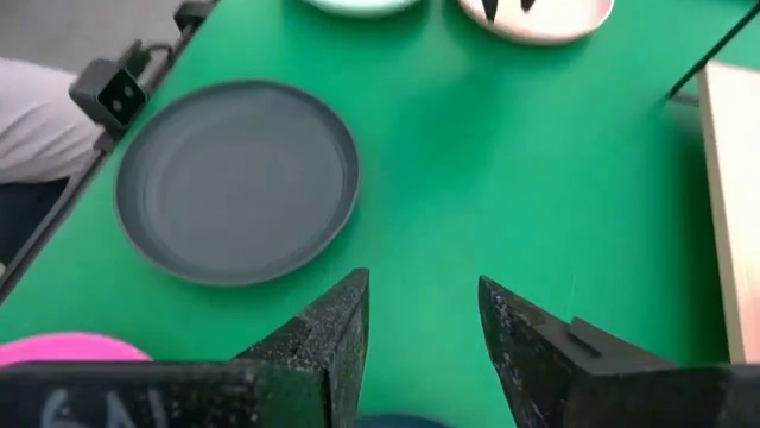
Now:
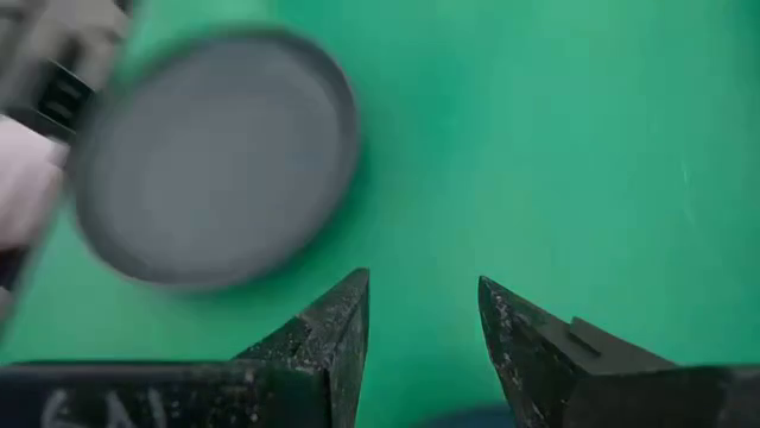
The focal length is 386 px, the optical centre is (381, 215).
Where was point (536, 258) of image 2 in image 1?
[460, 319]
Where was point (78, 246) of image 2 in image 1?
[102, 221]
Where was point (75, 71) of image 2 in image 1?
[136, 78]
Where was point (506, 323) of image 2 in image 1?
on the gripper
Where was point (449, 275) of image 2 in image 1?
[397, 316]
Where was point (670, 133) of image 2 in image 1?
[571, 253]
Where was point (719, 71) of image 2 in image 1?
[611, 218]
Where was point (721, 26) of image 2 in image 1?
[620, 187]
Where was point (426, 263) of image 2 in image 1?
[383, 304]
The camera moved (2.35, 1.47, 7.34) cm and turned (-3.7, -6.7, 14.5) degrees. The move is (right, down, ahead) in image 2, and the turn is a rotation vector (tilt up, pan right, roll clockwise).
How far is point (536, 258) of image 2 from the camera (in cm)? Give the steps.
Same point in image 1: (460, 319)
Lens distortion: small
Without the rotation = (460, 319) rotated by (3.7, 6.7, -14.5) degrees = (528, 267)
Disparity in y = 267 - 258 = 9 px, too small to triangulate
Estimated depth ≈ 20.9 cm
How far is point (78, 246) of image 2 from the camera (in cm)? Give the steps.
Same point in image 1: (102, 221)
Lens distortion: small
Without the rotation = (102, 221) rotated by (3.7, 6.7, -14.5) degrees = (173, 256)
Disparity in x = 173 - 78 = 95 px
Pixels from centre = 173 - 381 = -208 px
Depth = (focal length · move right - pixels from centre · move ahead) / disparity = (386 · 2.35 - (-208) · 7.34) / 95 = (907.1 - (-1526.72)) / 95 = 2433.82 / 95 = 25.6 cm
